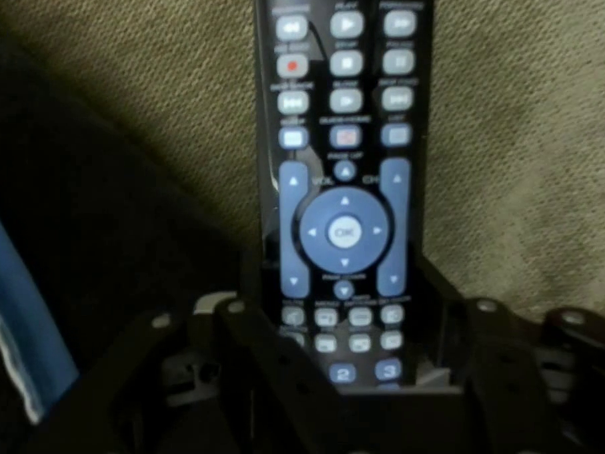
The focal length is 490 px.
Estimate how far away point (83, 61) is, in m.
0.26
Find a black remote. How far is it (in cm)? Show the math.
Pixel: (343, 22)
Opposite edges: (259, 183), (423, 183)
Span in pixels = 423 - 259 = 164 px
Physical span ≈ 4.8 cm
Distance from the camera = focal length * physical span / span in pixels = 490 * 4.8 / 164 = 14.3 cm
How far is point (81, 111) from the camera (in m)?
0.20
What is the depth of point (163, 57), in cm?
25.2
